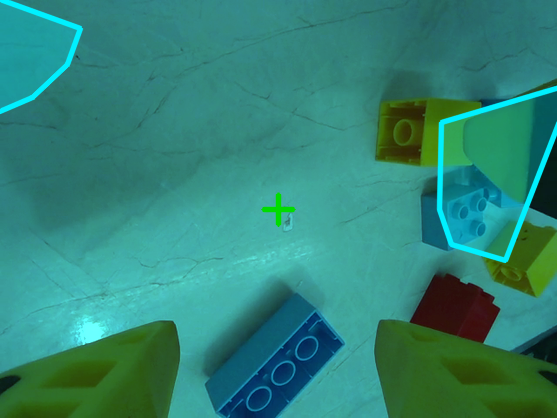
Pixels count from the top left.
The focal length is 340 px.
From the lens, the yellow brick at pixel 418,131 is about 163 mm away.
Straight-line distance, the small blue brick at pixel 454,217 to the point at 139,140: 172 mm.
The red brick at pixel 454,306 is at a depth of 213 mm.
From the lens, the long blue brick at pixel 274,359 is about 162 mm away.
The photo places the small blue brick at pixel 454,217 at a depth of 196 mm.
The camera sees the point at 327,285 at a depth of 192 mm.
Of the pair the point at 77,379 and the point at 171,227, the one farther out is the point at 171,227.
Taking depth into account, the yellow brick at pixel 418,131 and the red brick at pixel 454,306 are 119 mm apart.
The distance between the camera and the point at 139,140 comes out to 134 mm.
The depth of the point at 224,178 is 152 mm.
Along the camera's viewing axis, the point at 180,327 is 158 mm out.
